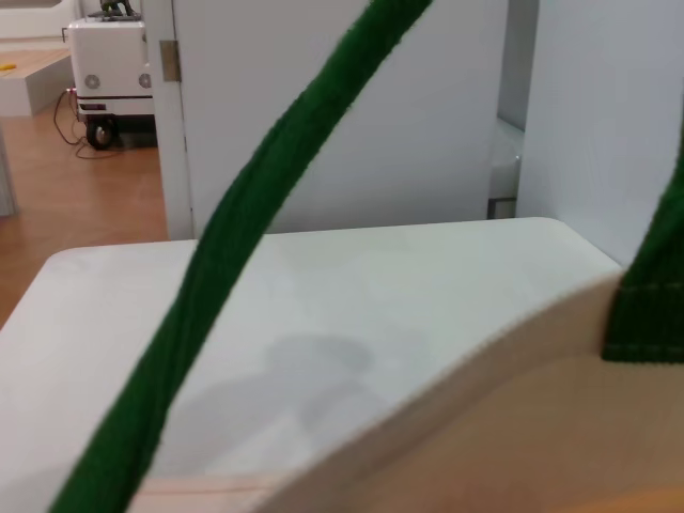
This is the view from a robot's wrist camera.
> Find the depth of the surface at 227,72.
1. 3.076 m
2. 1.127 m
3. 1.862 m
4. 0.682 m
4. 0.682 m
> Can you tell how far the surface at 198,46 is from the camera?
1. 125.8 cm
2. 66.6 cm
2. 66.6 cm
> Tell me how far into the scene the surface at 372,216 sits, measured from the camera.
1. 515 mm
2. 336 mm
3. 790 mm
3. 790 mm
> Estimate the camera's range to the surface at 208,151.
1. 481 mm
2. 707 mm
2. 707 mm
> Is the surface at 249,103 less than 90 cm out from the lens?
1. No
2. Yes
2. Yes
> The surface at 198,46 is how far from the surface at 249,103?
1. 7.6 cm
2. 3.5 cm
1. 7.6 cm
